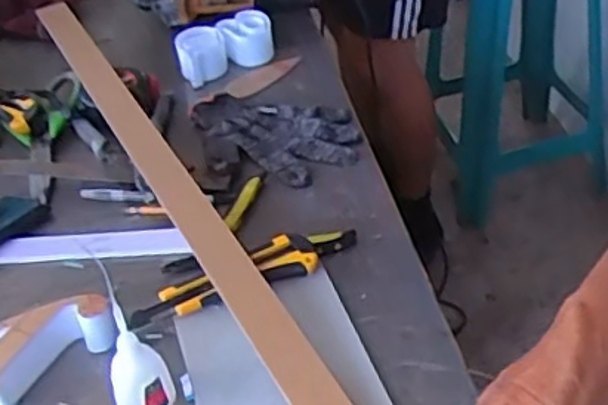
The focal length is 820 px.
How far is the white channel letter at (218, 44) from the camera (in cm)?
102.9
